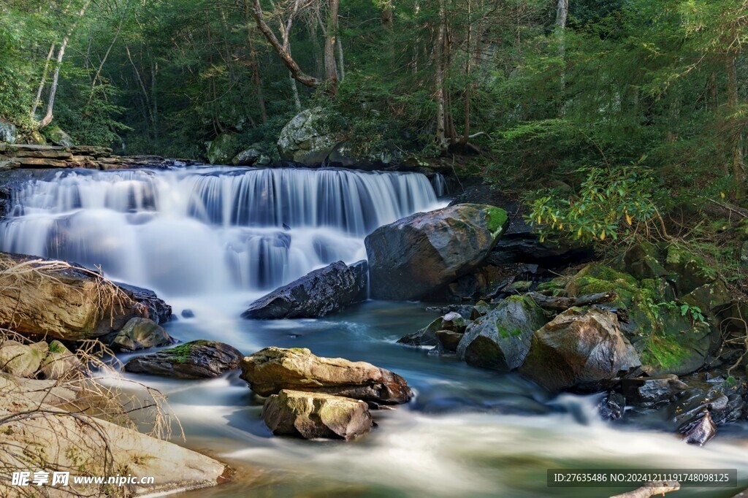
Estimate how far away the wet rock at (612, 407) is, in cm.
585.2
